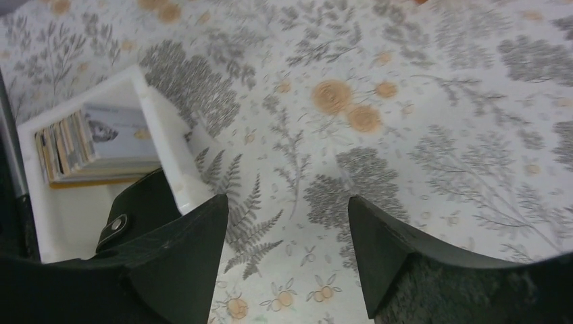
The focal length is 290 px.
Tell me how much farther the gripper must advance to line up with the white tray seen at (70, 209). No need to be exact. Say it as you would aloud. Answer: five centimetres
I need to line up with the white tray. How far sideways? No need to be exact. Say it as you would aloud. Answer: left by nineteen centimetres
